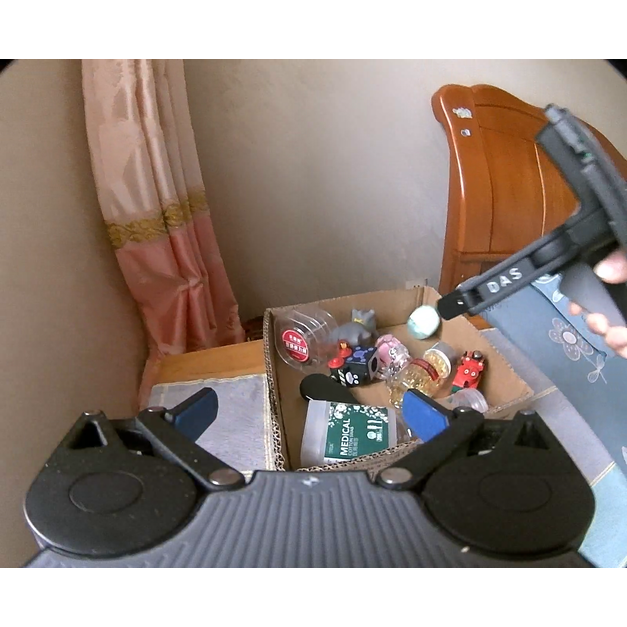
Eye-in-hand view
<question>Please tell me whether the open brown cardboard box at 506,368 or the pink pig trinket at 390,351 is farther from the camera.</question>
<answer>The pink pig trinket</answer>
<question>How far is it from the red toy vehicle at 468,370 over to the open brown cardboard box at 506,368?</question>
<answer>4.5 centimeters</answer>
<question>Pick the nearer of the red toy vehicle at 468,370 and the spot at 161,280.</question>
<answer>The red toy vehicle at 468,370</answer>
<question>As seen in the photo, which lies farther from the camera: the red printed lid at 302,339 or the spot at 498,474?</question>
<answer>The red printed lid at 302,339</answer>
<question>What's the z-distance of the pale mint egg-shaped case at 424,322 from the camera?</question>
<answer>39.8 centimeters</answer>
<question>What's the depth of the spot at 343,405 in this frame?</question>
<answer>26.5 centimeters</answer>
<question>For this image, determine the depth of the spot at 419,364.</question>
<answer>29.3 centimeters</answer>
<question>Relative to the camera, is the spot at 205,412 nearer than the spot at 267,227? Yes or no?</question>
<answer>Yes</answer>
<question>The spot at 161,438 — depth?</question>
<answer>7.3 centimeters</answer>
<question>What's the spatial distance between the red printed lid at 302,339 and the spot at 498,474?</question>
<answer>29.3 centimeters</answer>
